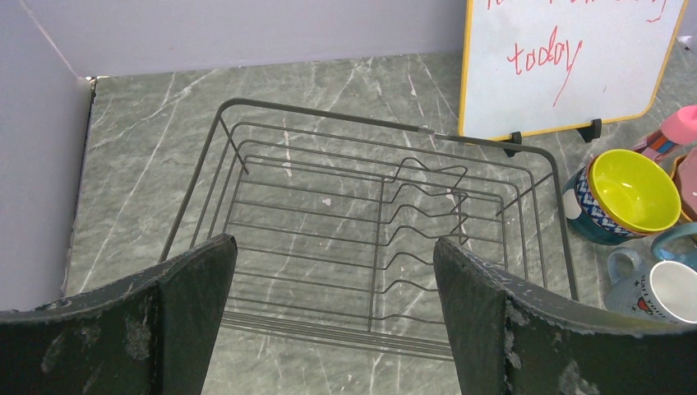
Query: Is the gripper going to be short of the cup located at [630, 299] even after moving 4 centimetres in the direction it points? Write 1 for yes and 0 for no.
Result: 1
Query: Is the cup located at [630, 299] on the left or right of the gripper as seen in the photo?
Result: I'm going with right.
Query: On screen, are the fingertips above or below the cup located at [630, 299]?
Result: The fingertips appear above the cup located at [630, 299] in the picture.
